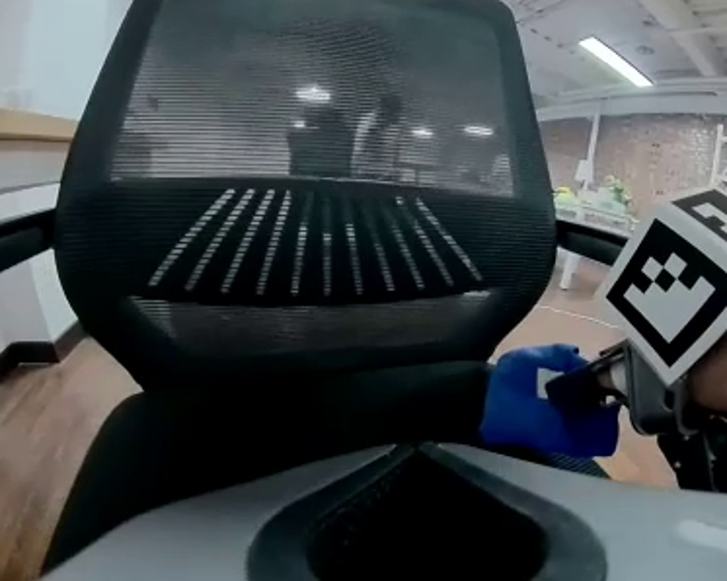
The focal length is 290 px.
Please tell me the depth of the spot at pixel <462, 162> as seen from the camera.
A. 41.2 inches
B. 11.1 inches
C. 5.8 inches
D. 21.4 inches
B.
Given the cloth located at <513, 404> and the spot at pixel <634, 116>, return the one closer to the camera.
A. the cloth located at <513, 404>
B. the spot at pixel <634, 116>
A.
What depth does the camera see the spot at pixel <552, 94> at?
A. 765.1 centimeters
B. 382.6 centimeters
B.
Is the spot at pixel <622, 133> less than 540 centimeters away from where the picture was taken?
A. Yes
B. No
A.
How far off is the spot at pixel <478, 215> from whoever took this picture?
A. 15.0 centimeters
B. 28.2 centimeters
B.
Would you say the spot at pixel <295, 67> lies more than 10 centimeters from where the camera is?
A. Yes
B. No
A.
